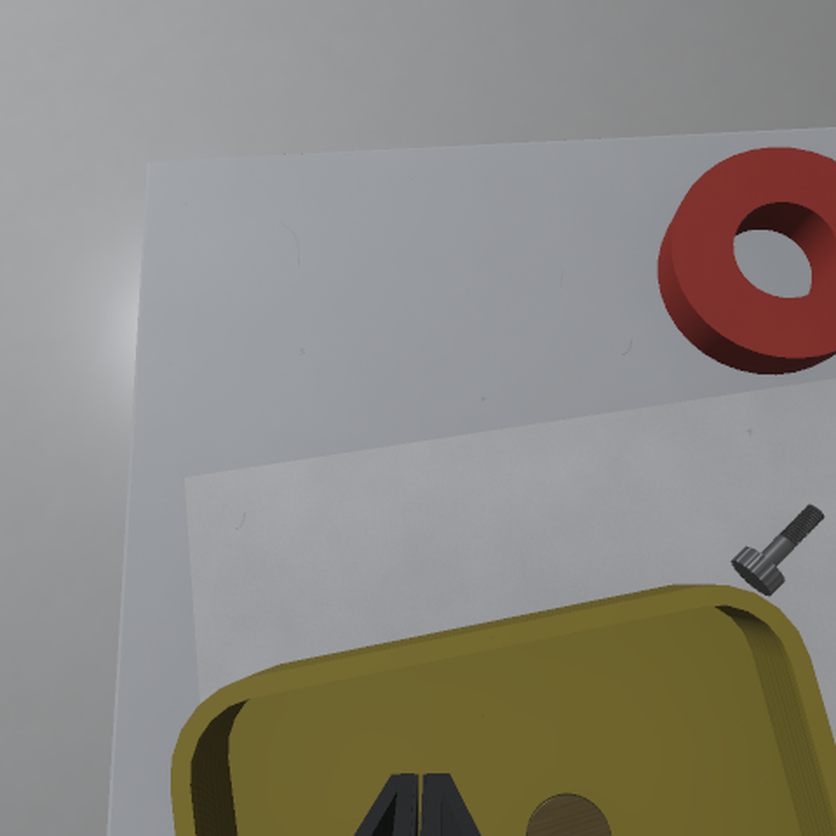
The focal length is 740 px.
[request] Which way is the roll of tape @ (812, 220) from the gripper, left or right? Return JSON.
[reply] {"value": "right"}
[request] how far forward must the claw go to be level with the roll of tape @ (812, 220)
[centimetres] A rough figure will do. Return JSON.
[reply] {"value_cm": 14}
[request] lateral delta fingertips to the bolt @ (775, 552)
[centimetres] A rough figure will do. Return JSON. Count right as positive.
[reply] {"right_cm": 10}
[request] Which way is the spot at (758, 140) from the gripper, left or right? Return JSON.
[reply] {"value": "right"}
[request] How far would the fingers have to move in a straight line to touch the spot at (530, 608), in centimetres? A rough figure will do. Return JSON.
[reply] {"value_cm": 11}
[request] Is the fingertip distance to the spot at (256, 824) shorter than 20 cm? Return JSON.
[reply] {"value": true}
